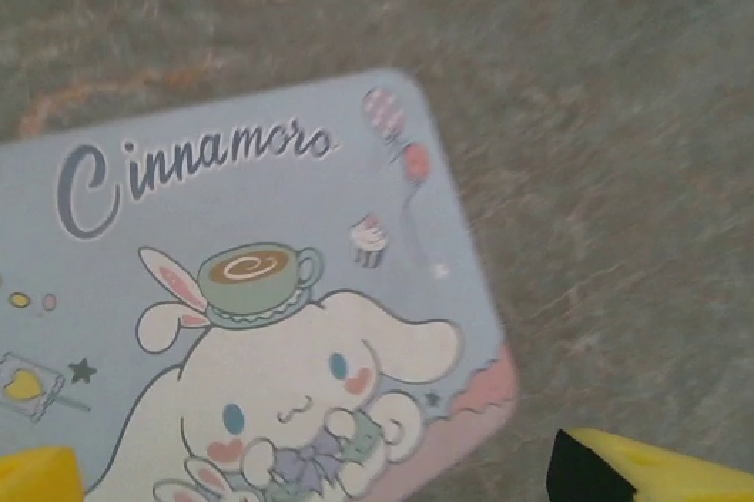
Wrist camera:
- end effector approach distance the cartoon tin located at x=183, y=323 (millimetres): 52
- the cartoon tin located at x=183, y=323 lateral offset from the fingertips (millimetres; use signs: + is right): -33
